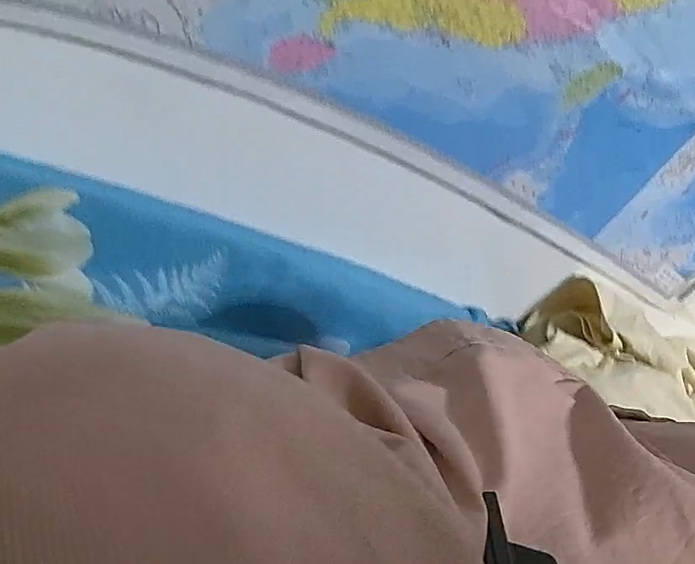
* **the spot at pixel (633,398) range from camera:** 37 cm
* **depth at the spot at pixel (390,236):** 40 cm
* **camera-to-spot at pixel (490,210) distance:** 38 cm
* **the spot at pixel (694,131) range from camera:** 33 cm
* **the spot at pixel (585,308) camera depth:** 42 cm
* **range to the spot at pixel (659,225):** 39 cm
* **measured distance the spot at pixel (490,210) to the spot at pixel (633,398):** 19 cm
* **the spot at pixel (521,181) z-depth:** 36 cm
